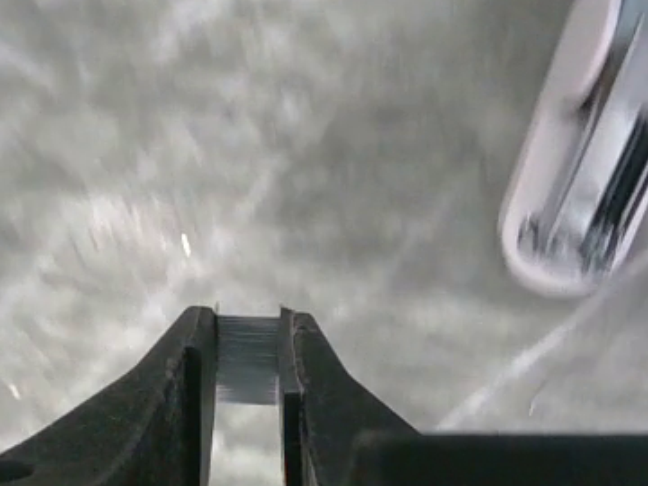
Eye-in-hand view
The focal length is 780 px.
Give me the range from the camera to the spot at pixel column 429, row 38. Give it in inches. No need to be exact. around 6 inches
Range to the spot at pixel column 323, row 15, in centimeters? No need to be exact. around 16 centimeters
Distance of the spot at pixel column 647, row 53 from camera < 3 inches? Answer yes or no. no
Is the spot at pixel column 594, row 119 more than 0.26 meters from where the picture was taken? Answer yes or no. no
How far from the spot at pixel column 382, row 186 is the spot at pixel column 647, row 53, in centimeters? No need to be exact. around 6 centimeters
